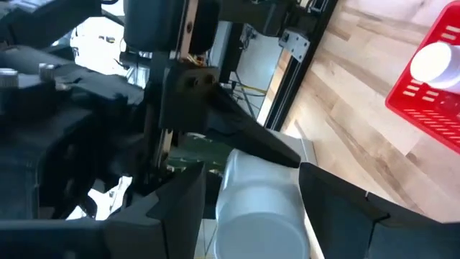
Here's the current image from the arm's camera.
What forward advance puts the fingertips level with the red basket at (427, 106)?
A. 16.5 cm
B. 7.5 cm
A. 16.5 cm
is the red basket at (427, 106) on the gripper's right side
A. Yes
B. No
A. Yes
